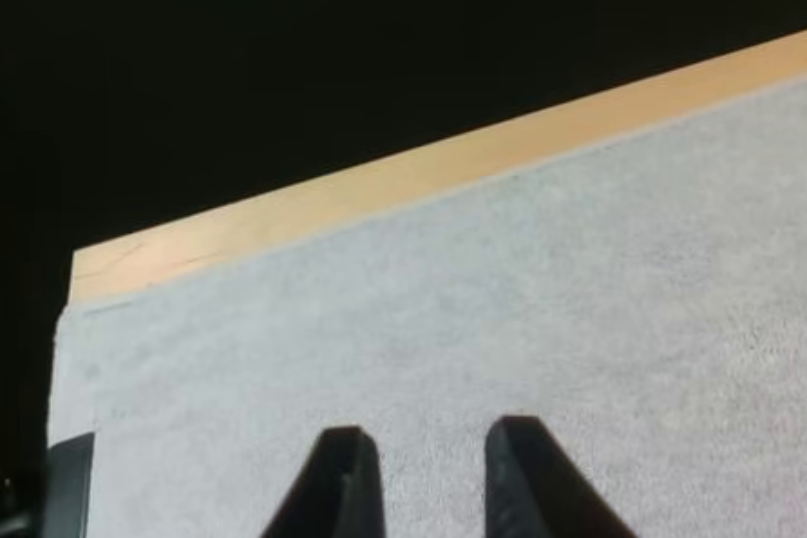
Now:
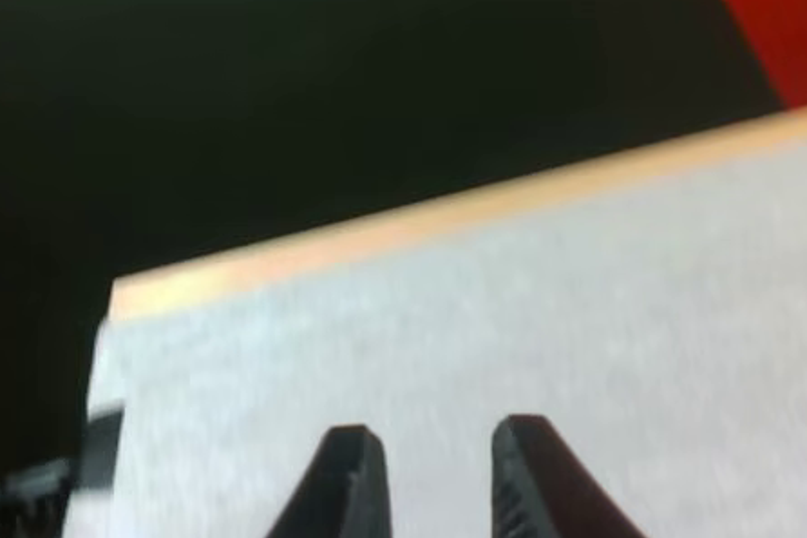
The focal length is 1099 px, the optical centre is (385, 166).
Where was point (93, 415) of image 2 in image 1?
[54, 447]
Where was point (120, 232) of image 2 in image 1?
[91, 144]
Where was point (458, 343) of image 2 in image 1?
[516, 343]
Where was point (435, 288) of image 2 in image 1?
[478, 261]
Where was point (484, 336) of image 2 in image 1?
[549, 332]
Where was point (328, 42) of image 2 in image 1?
out of view
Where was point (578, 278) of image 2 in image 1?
[667, 244]
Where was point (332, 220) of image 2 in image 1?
[337, 114]
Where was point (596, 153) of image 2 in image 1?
[648, 17]
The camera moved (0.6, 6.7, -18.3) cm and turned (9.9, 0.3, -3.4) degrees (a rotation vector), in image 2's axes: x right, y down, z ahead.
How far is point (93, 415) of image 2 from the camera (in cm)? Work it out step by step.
Same point in image 1: (54, 447)
Lens distortion: small
Corrected for the turn = (54, 447) rotated by (-9.9, -0.3, 3.4) degrees = (4, 639)
Shift in y = 639 − 415 = 224 px
Pixels from centre = 639 − 166 = 473 px
Depth = (focal length × move down − pixels from centre × move ahead) ÷ shift = (1099 × 6.7 − 473 × (-18.3)) ÷ 224 = (7363.3 − (-8655.9)) ÷ 224 = 16019.2 ÷ 224 = 71.5 cm
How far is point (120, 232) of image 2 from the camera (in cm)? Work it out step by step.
Same point in image 1: (91, 144)
Lens distortion: small
Corrected for the turn = (91, 144) rotated by (-9.9, -0.3, 3.4) degrees = (78, 317)
Shift in y = 317 − 232 = 85 px
Pixels from centre = 317 − 166 = 151 px
Depth = (focal length × move down − pixels from centre × move ahead) ÷ shift = (1099 × 6.7 − 151 × (-18.3)) ÷ 85 = (7363.3 − (-2763.3)) ÷ 85 = 10126.6 ÷ 85 = 119.1 cm
